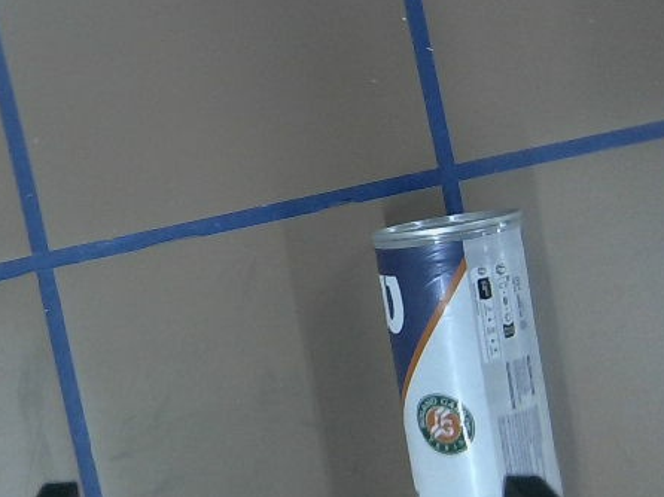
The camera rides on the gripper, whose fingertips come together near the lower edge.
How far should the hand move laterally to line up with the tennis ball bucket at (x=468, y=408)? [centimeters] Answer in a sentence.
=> The sideways correction needed to align the end effector with the tennis ball bucket is 9.8 cm to the right.
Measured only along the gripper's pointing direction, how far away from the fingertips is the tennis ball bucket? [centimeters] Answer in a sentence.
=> The forward offset of the tennis ball bucket from the gripper's fingertips along the gripper's pointing direction is 16.9 cm.
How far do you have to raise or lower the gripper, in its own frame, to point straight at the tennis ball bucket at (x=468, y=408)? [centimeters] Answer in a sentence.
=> In the tool frame, the vertical correction needed to align with the tennis ball bucket at (x=468, y=408) is 3.8 cm down.
